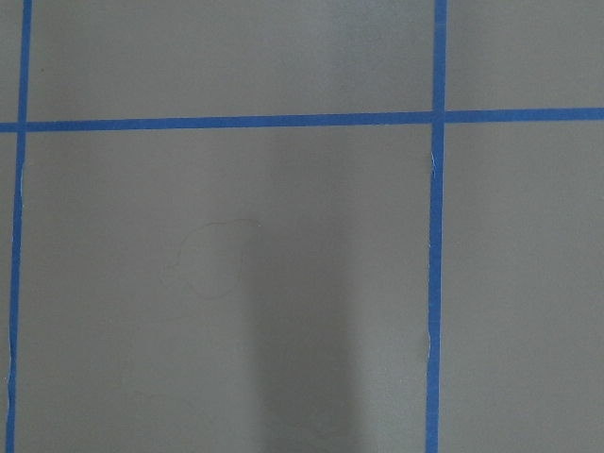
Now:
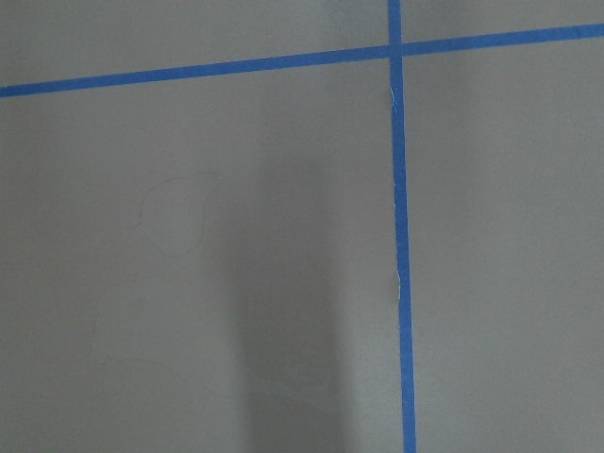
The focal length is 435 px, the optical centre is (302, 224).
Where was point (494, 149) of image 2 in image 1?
[529, 219]
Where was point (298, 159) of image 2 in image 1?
[337, 213]
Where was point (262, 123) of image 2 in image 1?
[304, 176]
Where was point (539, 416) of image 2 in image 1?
out of view
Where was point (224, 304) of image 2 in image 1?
[255, 349]
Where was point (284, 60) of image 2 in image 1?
[329, 118]
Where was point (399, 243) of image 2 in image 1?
[431, 303]
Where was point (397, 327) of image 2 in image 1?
[425, 385]
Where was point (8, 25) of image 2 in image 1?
[60, 63]
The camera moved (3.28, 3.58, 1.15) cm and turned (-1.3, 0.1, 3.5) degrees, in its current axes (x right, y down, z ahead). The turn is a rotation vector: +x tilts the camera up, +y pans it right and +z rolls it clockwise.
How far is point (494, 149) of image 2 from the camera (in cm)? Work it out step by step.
Match in image 1: (529, 219)
Lens distortion: small
With the camera's turn undone = (529, 219) rotated by (1.3, -0.1, -3.5) degrees = (527, 195)
Shift in y = 195 - 149 = 46 px
Pixels from centre = 195 - 224 = -29 px
Depth = (focal length × move down - pixels from centre × move ahead) / shift = (435 × 3.58 - (-29) × 1.15) / 46 = (1557.3 - (-33.35)) / 46 = 1590.65 / 46 = 34.6 cm
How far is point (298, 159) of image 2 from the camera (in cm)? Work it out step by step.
Match in image 1: (337, 213)
Lens distortion: small
With the camera's turn undone = (337, 213) rotated by (1.3, -0.1, -3.5) degrees = (335, 201)
Shift in y = 201 - 159 = 42 px
Pixels from centre = 201 - 224 = -23 px
Depth = (focal length × move down - pixels from centre × move ahead) / shift = (435 × 3.58 - (-23) × 1.15) / 42 = (1557.3 - (-26.45)) / 42 = 1583.75 / 42 = 37.7 cm
